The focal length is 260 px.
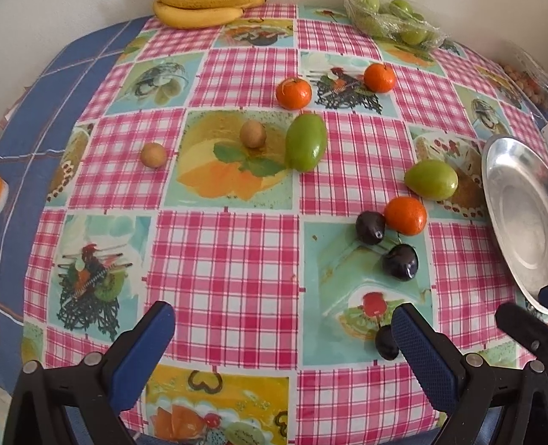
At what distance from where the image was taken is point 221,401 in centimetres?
16.0

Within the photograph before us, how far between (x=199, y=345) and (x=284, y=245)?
10.4 centimetres

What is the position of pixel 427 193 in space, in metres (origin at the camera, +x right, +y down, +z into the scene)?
(0.141, -0.027, 0.209)

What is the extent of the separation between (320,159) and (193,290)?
152 mm

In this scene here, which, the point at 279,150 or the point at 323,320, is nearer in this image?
the point at 323,320

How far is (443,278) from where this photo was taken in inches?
7.76

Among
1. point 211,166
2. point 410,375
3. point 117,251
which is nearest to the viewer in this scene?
point 410,375

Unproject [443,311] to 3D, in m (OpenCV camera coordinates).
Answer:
(0.149, 0.078, 0.185)

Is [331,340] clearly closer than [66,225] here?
Yes

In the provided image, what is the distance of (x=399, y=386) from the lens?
162 millimetres

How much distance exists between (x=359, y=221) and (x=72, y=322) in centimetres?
27.3

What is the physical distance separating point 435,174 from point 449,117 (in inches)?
6.06

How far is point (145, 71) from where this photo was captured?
0.29 meters

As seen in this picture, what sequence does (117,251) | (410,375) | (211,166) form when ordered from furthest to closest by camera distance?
(211,166)
(117,251)
(410,375)

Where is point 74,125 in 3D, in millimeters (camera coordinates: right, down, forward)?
(-274, -134, 262)

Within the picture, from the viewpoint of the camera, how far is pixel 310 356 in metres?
0.17

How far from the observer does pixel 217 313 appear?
7.35 inches

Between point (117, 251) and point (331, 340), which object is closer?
point (331, 340)

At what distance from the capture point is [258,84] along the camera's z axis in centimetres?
27.9

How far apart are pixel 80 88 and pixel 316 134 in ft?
1.28

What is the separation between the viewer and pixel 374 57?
0.31 metres

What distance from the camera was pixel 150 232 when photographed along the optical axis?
0.691 feet

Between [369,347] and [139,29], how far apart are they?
0.62m
